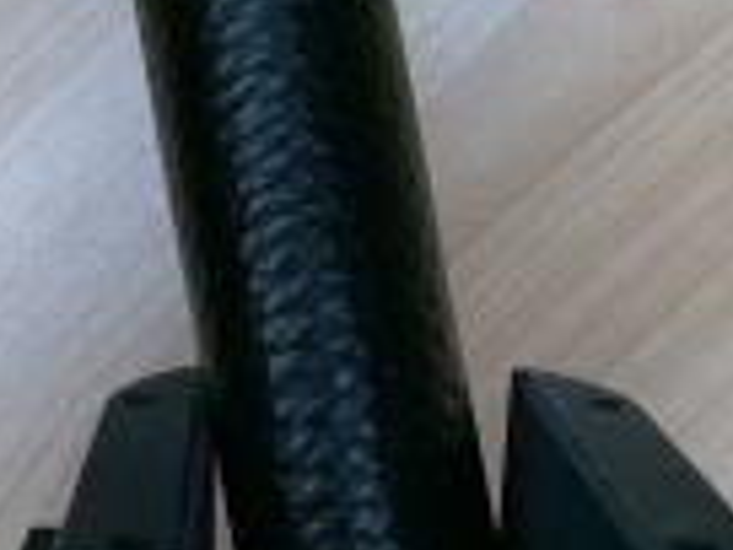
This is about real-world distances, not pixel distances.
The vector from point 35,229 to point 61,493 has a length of 4.2 cm.
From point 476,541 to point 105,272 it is 10.3 cm.
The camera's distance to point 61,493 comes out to 17.6 cm.
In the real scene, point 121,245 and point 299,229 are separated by 9.2 cm, point to point.
